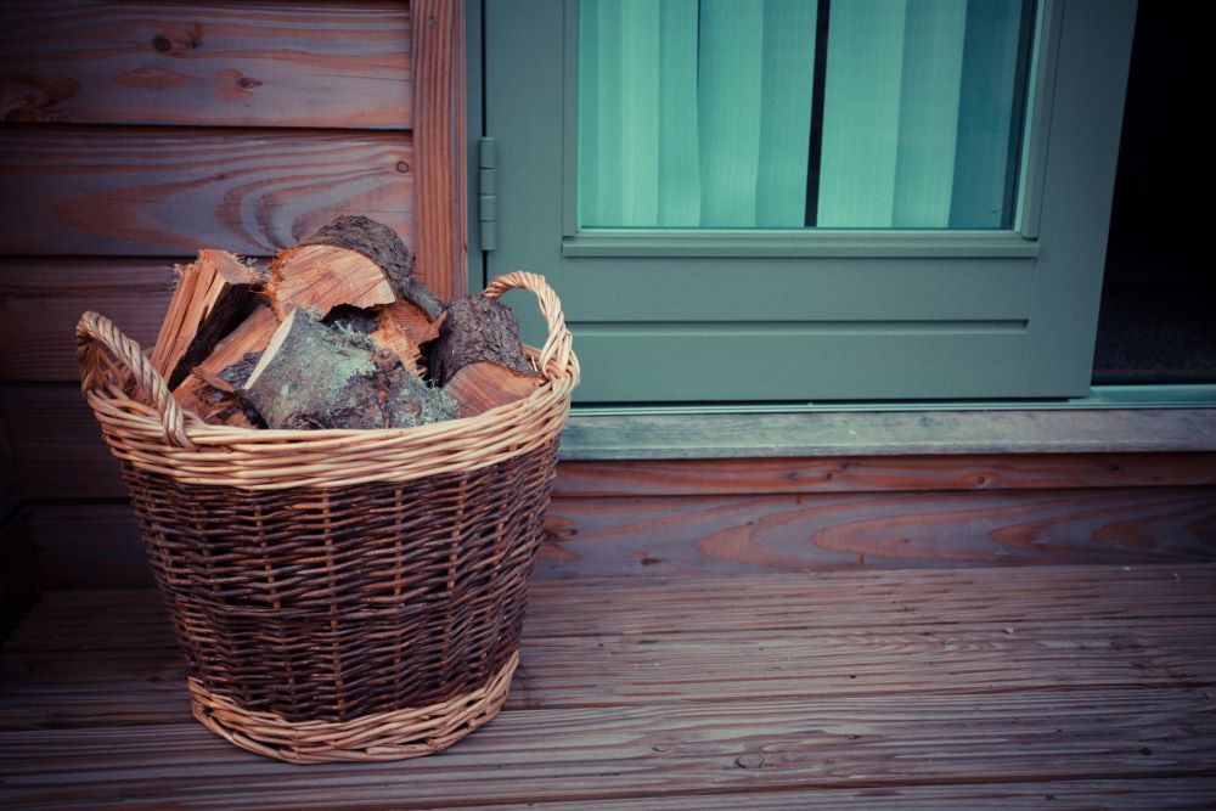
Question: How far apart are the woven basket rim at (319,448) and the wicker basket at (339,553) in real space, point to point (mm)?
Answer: 133mm

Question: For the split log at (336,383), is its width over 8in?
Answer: No

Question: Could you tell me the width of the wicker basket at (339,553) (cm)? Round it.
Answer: 57cm

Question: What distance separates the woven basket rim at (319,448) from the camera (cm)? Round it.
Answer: 164cm

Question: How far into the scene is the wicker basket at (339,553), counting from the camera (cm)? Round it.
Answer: 171cm

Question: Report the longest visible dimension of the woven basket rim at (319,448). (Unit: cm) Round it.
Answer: 48cm

